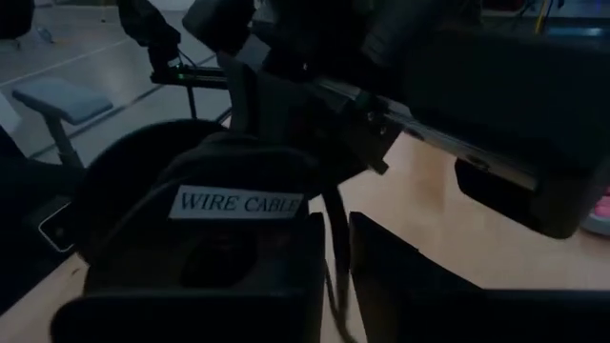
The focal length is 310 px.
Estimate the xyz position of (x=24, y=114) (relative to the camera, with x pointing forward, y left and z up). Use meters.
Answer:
(2.337, 2.161, 0.444)

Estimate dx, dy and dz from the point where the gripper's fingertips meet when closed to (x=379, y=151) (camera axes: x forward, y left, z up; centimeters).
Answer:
(1.1, -1.7, 2.7)

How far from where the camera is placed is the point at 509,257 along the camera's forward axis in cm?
29.5

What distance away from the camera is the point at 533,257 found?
29.3cm

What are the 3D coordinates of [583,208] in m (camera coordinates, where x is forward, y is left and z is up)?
(0.072, -0.065, -0.008)

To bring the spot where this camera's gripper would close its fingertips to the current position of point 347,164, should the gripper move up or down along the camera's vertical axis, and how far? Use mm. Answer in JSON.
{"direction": "up", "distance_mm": 22}

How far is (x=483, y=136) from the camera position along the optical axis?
0.07 meters

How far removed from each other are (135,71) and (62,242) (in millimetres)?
3291

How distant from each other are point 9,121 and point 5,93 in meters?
0.49

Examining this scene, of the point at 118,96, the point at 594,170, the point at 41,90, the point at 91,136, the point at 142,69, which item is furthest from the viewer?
the point at 142,69

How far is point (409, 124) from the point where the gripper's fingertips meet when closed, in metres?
0.04

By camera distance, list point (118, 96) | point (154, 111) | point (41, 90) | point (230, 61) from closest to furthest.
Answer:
point (230, 61), point (41, 90), point (154, 111), point (118, 96)

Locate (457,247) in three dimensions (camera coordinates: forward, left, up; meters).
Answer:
(0.308, -0.149, -0.074)

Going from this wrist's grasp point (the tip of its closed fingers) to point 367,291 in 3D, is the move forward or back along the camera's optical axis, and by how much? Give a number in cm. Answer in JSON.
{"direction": "back", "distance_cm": 2.7}

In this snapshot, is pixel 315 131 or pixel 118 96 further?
pixel 118 96

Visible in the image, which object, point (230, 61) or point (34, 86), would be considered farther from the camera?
point (34, 86)

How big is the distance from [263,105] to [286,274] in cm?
7.2

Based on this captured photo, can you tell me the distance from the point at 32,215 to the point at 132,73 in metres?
3.24

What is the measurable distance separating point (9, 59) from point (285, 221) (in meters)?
4.54

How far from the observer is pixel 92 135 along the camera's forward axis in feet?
6.83

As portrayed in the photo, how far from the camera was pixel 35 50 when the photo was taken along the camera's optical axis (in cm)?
341.8

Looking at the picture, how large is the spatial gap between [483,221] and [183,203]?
338 millimetres

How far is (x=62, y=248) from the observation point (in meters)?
0.32

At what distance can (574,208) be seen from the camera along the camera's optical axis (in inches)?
2.85

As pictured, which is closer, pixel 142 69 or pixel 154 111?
pixel 154 111

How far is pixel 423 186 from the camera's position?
0.38 m

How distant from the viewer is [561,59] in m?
0.05
